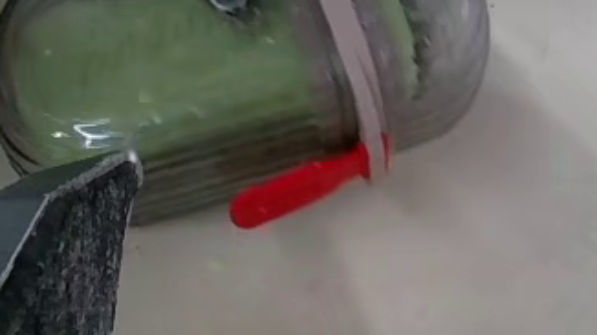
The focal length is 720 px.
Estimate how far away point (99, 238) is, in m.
0.084
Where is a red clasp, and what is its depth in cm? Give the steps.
Location: (299, 189)
Opposite edges: (232, 216), (368, 158)
Span in pixels = sqrt((368 - 232)**2 + (216 - 158)**2) = 148 px
Real span ~ 3.3 cm
Distance from the camera = focal length * real span / span in pixels = 720 * 3.3 / 148 = 16.1 cm
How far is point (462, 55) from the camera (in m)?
0.166
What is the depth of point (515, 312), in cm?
16.2
